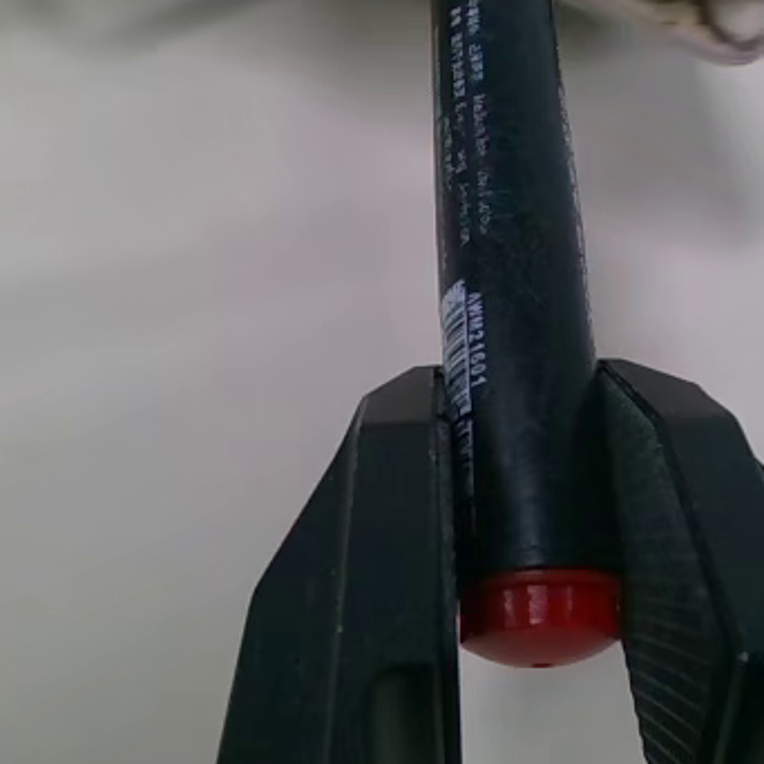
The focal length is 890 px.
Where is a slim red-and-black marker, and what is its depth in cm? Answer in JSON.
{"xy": [539, 581], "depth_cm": 7.7}
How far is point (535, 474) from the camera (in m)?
0.082
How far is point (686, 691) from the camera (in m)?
0.064
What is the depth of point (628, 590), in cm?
7.8
